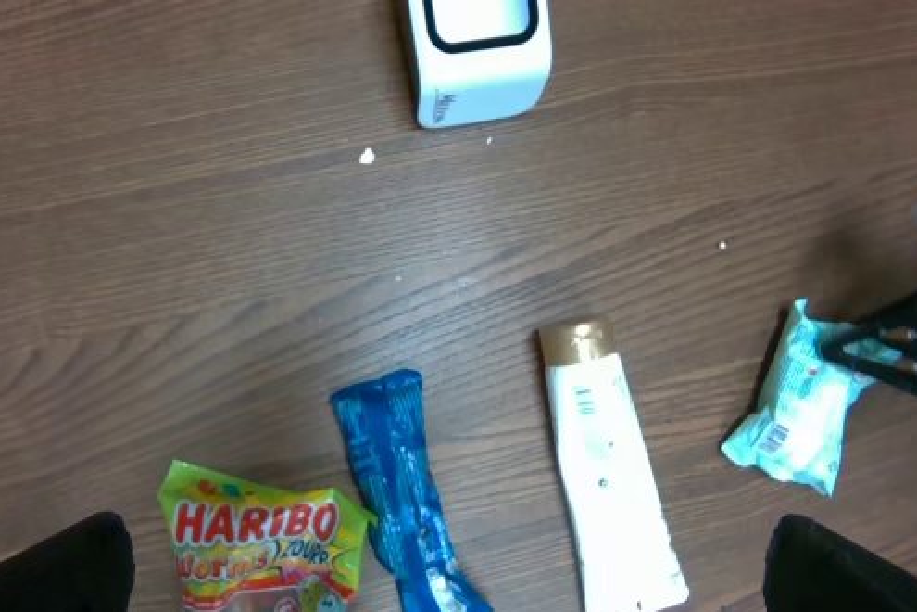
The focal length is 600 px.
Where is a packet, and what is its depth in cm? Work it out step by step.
Location: (265, 540)
Endpoints: (177, 562), (354, 594)
Span in the image = sqrt((354 - 177)**2 + (594 - 562)**2) = 180 px
Physical span ~ 10.9 cm
Distance from the camera = focal length * physical span / span in the image = 600 * 10.9 / 180 = 36.3 cm
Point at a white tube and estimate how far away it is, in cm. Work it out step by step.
Location: (632, 577)
Endpoints: (563, 480), (649, 465)
Span in the image = sqrt((649 - 563)**2 + (480 - 465)**2) = 87 px
Physical span ~ 5.8 cm
Distance from the camera = focal length * physical span / span in the image = 600 * 5.8 / 87 = 40.0 cm
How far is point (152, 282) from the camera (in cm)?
40.0
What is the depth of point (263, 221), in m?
0.413
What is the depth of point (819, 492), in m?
0.455
